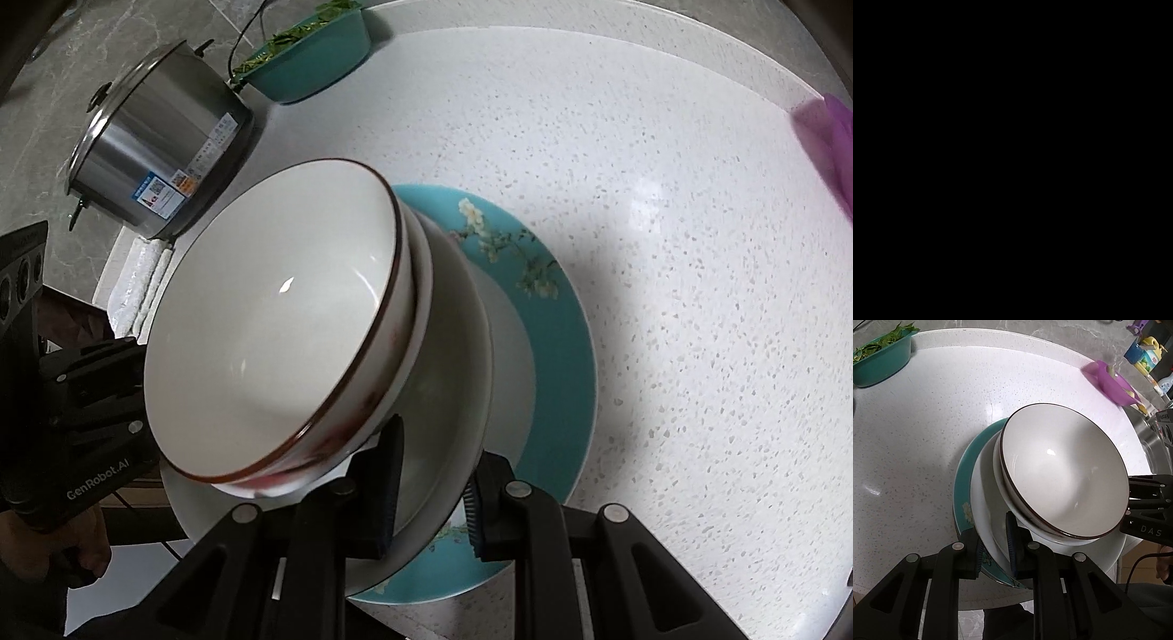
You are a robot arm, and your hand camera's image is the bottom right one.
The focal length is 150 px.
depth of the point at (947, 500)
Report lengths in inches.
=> About 6.2 inches from the camera.
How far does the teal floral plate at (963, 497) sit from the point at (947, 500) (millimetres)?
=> Somewhere around 46 millimetres.
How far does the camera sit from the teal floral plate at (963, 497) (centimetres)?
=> The camera is 12.3 centimetres from the teal floral plate at (963, 497).
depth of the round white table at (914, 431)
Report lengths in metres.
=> Roughly 0.172 metres from the viewpoint.
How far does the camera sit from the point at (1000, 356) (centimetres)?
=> Maybe 29.4 centimetres.
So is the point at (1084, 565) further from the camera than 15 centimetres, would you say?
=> No.
